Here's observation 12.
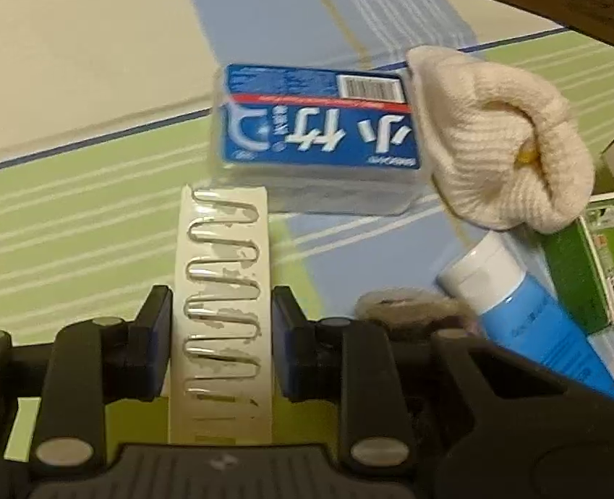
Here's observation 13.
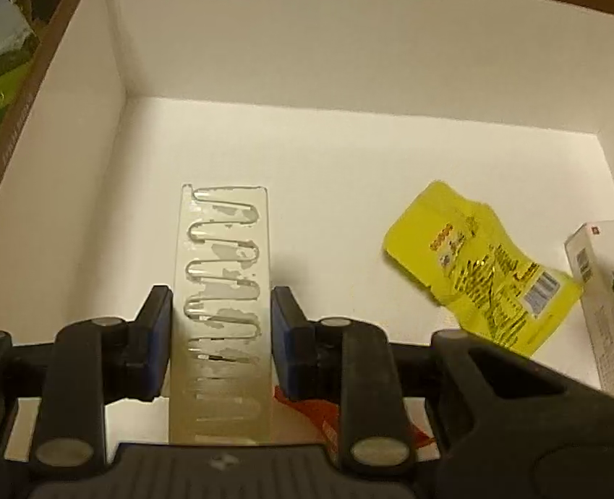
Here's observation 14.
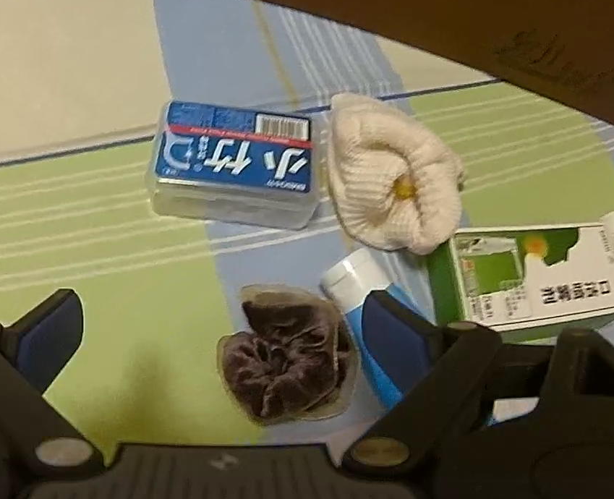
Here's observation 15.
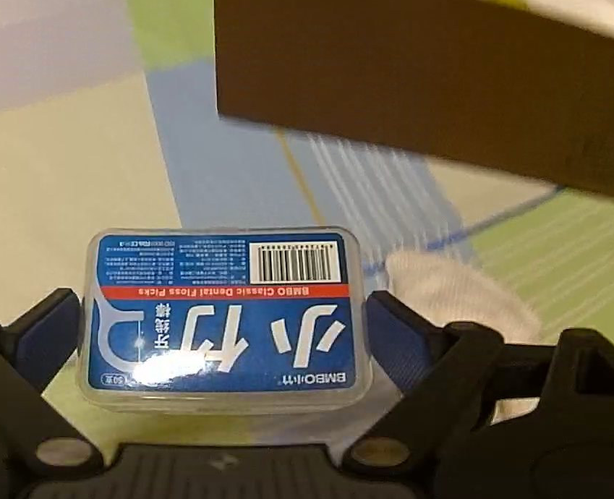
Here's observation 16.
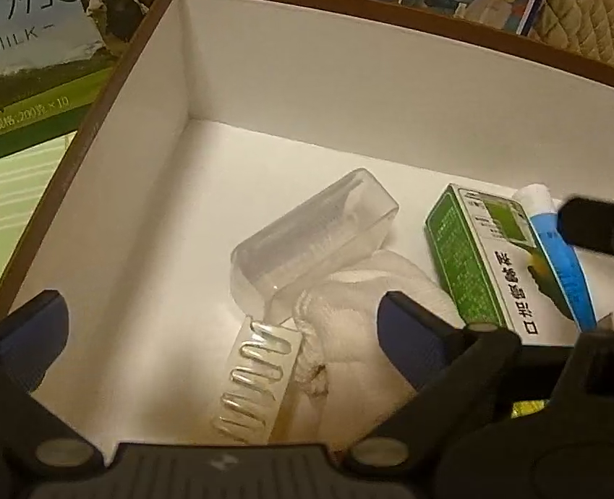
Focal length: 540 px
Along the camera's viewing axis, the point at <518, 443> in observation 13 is 6.6 cm out.
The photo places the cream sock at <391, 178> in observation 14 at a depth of 24.9 cm.
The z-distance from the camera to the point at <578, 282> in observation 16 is 29.2 cm.
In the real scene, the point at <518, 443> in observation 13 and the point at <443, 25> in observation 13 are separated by 25.9 cm, point to point.
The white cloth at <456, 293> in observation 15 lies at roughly 26.0 cm from the camera.
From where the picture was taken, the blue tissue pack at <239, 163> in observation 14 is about 25.5 cm away.
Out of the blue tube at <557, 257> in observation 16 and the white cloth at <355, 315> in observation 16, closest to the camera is the white cloth.
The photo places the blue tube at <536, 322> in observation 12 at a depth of 19.1 cm.
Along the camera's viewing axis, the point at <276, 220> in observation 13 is 29.4 cm out.
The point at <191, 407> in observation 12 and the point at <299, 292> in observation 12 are 7.9 cm apart.
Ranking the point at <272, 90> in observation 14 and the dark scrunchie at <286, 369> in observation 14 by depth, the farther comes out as the point at <272, 90> in observation 14.
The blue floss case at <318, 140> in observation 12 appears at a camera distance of 19.6 cm.
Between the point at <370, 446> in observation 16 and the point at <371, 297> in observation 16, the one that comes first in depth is the point at <370, 446> in observation 16.
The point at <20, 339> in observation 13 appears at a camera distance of 19.1 cm.
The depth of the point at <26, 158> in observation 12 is 20.2 cm.
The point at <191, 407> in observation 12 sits 13.5 cm from the camera.
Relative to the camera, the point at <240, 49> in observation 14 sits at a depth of 32.3 cm.
